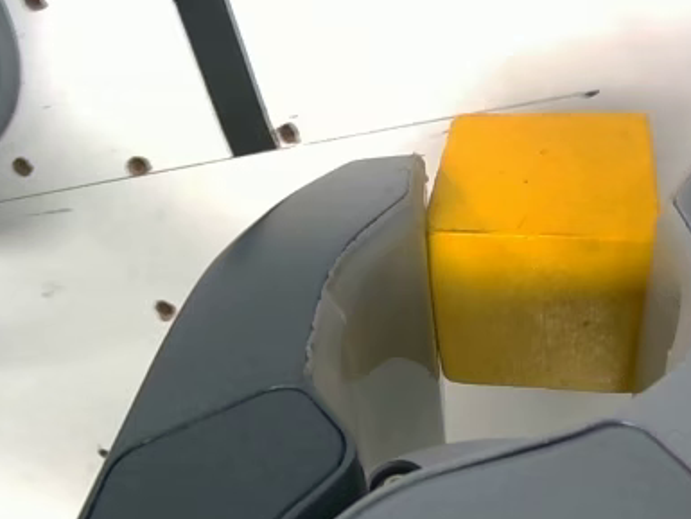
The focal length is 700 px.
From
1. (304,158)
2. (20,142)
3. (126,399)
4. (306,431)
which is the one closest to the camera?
(306,431)

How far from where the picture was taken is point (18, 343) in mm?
348

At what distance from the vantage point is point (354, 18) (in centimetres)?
24.1

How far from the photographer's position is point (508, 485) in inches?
2.38

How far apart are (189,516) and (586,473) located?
3.7 centimetres

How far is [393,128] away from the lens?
256mm

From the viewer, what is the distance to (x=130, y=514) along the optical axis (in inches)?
2.76

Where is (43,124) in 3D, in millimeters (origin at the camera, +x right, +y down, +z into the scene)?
(-118, -54, 288)

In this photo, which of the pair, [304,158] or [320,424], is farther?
[304,158]

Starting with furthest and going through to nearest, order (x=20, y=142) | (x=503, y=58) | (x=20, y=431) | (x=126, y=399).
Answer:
1. (x=20, y=431)
2. (x=126, y=399)
3. (x=20, y=142)
4. (x=503, y=58)

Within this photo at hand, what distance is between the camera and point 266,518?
2.64 inches

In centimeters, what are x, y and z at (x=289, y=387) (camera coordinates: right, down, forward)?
(-0.6, 1.4, 7.9)

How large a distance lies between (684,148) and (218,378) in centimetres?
21.0

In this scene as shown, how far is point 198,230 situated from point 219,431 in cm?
22.7

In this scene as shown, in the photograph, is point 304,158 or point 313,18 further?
point 304,158

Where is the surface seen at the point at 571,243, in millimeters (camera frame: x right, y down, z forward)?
(35, -2, 106)

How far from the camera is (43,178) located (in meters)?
0.30

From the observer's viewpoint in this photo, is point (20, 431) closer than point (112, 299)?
No

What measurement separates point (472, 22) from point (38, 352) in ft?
0.83

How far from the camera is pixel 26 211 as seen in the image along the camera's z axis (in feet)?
1.02

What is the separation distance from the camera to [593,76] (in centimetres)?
23.1

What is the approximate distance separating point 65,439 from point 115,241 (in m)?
0.13

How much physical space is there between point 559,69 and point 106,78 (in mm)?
168
